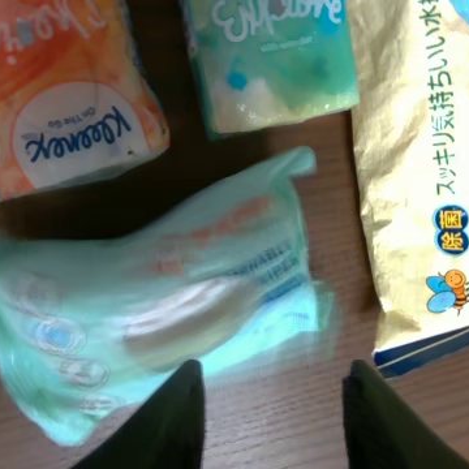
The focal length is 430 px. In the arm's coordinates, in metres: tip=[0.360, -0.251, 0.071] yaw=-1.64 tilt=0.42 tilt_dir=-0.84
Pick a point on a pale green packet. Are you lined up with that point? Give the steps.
Pale green packet: at (100, 310)
Where the gripper would land: (229, 322)
Offset right in the picture ≈ -0.037 m
Offset up in the picture ≈ 0.006 m
Picture right, in the arm's axes = (cos(yaw), sin(yaw)) = (cos(-1.64), sin(-1.64)) = (-0.069, -0.998)
Picture up, in the arm's axes = (-sin(yaw), cos(yaw)) = (0.998, -0.069)
Move = offset right × picture right + offset up × picture up = -0.037 × (-0.069, -0.998) + 0.006 × (0.998, -0.069) = (0.009, 0.037) m
New position = tip + move = (0.360, -0.251) + (0.009, 0.037) = (0.369, -0.214) m
Distance to move = √(0.009² + 0.037²) = 0.038 m
Lined up (within 0.02 m)? 0.038 ≥ 0.02, so no
